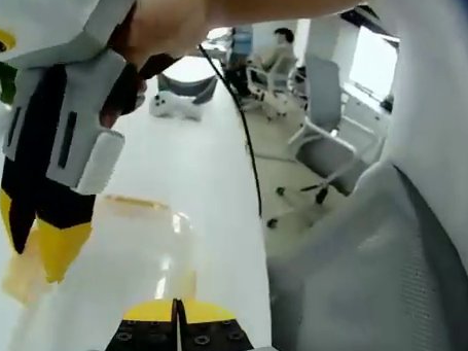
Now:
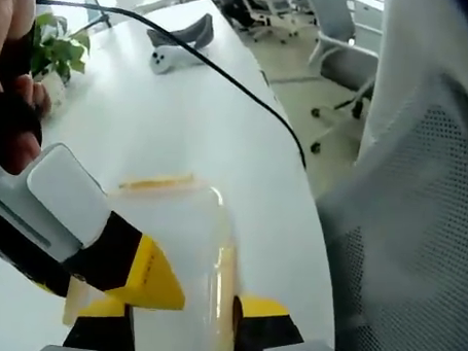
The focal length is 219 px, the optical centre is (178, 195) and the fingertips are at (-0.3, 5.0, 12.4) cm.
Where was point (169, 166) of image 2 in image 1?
[148, 192]
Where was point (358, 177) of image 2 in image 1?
[309, 241]
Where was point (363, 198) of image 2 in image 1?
[312, 257]
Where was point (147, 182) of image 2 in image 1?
[130, 199]
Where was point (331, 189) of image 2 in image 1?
[280, 255]
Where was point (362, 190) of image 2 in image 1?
[313, 251]
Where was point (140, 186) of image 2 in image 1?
[123, 201]
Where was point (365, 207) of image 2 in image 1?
[311, 266]
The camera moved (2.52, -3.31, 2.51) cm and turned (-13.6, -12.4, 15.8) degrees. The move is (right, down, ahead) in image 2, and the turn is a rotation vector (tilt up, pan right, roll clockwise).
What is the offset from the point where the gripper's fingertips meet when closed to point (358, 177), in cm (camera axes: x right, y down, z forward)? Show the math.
Match in image 1: (309, 241)
Lens distortion: too large to triangulate
Estimated depth ≈ 14.4 cm
Right of the camera ≈ 15.9 cm
Down from the camera ≈ -1.6 cm
From the fingertips = (right, down, depth) - fingertips = (15.9, -1.6, 14.4) - (-0.3, 5.0, 12.4) = (16.2, -6.6, 2.0) cm
Is that point where the fingertips would close? no
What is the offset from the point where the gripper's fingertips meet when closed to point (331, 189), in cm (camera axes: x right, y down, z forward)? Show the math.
Match in image 1: (280, 255)
Lens distortion: too large to triangulate
Estimated depth ≈ 18.3 cm
Right of the camera ≈ 15.6 cm
Down from the camera ≈ -0.6 cm
From the fingertips = (right, down, depth) - fingertips = (15.6, -0.6, 18.3) - (-0.3, 5.0, 12.4) = (15.9, -5.6, 5.9) cm
Is that point where the fingertips would close? no
